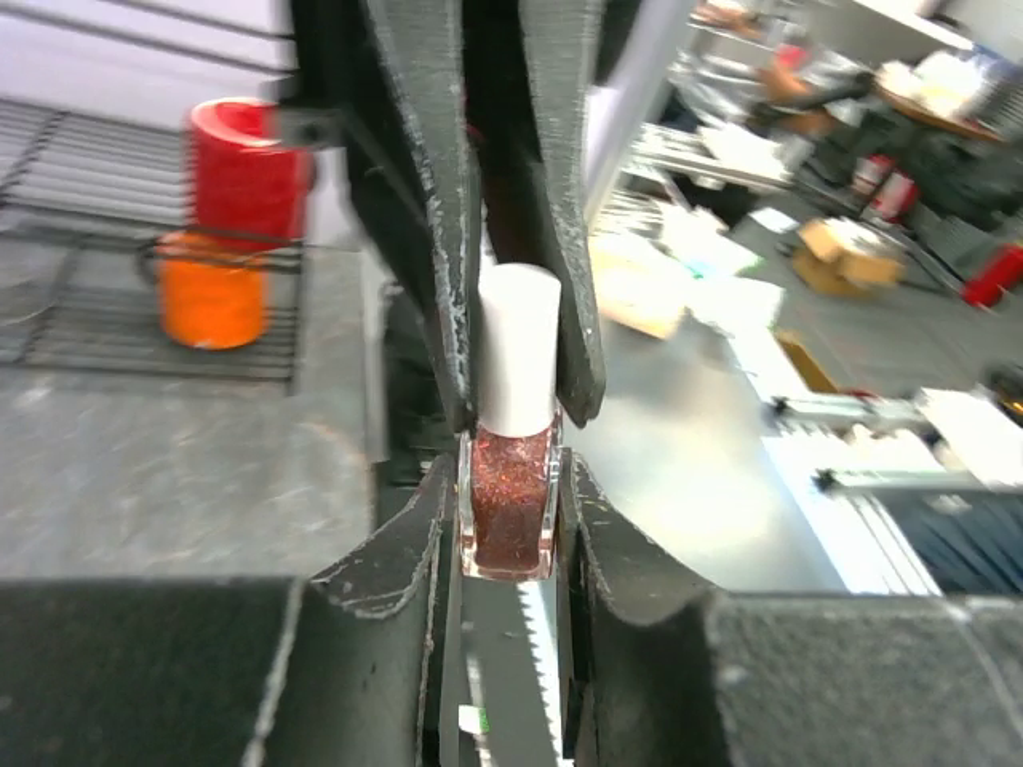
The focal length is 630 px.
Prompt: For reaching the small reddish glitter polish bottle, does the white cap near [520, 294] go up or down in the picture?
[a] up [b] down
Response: b

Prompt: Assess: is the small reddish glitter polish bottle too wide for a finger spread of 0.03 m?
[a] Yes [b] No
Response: b

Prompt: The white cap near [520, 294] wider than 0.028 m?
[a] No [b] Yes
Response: a

